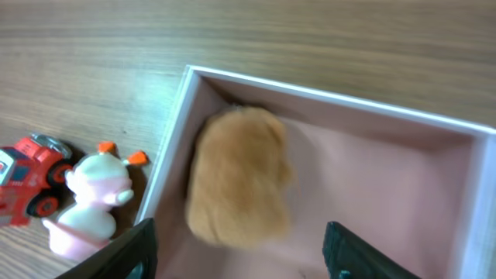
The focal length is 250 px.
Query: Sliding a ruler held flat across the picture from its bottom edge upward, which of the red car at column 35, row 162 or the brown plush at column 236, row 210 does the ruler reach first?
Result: the brown plush
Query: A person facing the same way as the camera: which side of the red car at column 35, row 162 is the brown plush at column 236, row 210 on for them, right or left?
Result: right
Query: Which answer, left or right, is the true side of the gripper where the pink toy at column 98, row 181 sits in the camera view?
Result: left
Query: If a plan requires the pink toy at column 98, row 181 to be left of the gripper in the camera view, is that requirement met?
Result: yes
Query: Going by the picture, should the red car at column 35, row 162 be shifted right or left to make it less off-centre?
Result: right
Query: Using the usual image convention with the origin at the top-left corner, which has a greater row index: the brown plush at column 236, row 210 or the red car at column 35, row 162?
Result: the brown plush
